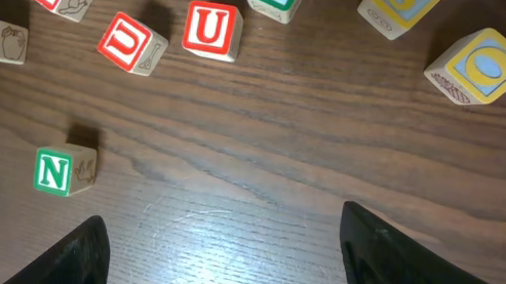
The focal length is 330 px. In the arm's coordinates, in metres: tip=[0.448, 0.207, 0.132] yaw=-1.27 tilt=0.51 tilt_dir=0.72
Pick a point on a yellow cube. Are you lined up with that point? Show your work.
Yellow cube: pixel (480, 67)
Spot straight below the gripper: (259, 174)
Offset right in the image ≈ 0.116 m
Offset up in the image ≈ 0.063 m
Image right, in the arm's axes = (cos(yaw), sin(yaw)) = (cos(-1.27), sin(-1.27)) = (0.296, -0.955)
Image up, in the arm's axes = (-sin(yaw), cos(yaw)) = (0.955, 0.296)
Move = offset right × image right + offset up × image up = 0.116 × (0.296, -0.955) + 0.063 × (0.955, 0.296) = (0.095, -0.092) m
Goal = tip + move = (0.448, 0.207) + (0.095, -0.092) = (0.543, 0.115) m
Length of the move = √(0.095² + (-0.092)²) = 0.132 m
Lined up (within 0.02 m)? 0.132 ≥ 0.02, so no
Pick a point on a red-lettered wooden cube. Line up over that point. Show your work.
Red-lettered wooden cube: pixel (131, 45)
Spot straight below the gripper: (259, 174)
Offset right in the image ≈ -0.080 m
Offset up in the image ≈ 0.084 m
Image right, in the arm's axes = (cos(yaw), sin(yaw)) = (cos(-1.27), sin(-1.27)) = (0.296, -0.955)
Image up, in the arm's axes = (-sin(yaw), cos(yaw)) = (0.955, 0.296)
Move = offset right × image right + offset up × image up = -0.080 × (0.296, -0.955) + 0.084 × (0.955, 0.296) = (0.057, 0.101) m
Goal = tip + move = (0.448, 0.207) + (0.057, 0.101) = (0.505, 0.308) m
Length of the move = √(0.057² + 0.101²) = 0.116 m
Lined up already (within 0.02 m)? 0.116 ≥ 0.02, so no
